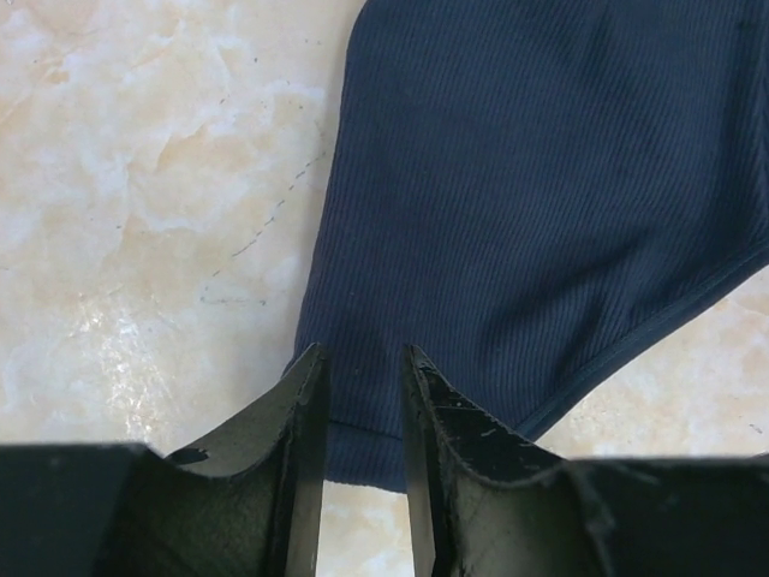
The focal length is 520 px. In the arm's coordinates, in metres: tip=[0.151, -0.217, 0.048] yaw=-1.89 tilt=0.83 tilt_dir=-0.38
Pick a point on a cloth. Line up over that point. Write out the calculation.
Cloth: at (561, 192)
Spot straight below the gripper: (357, 342)
Gap right in the picture ≈ 0.071 m
Gap up in the picture ≈ 0.052 m
Picture right, in the arm's axes = (cos(yaw), sin(yaw)) = (cos(-1.89), sin(-1.89)) = (-0.314, -0.949)
Picture up, in the arm's axes = (-sin(yaw), cos(yaw)) = (0.949, -0.314)
Move = gap right × picture right + gap up × picture up = 0.071 × (-0.314, -0.949) + 0.052 × (0.949, -0.314) = (0.027, -0.084) m
Goal = tip + move = (0.151, -0.217) + (0.027, -0.084) = (0.178, -0.301) m
Length of the move = √(0.027² + (-0.084)²) = 0.088 m
Lined up already (within 0.02 m)? 0.088 ≥ 0.02, so no
